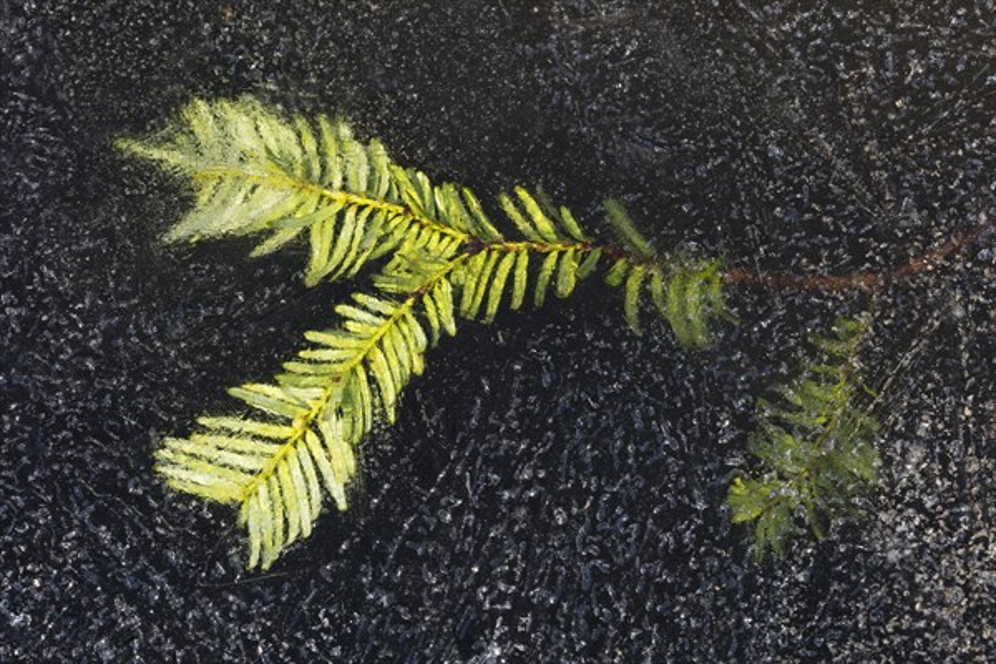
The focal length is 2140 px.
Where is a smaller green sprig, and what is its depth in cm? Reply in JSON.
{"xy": [810, 447], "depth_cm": 43.4}
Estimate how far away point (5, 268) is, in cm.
43.9
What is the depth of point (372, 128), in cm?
44.2
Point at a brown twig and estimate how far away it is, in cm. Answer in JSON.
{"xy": [857, 276], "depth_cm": 44.0}
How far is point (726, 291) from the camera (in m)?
0.439
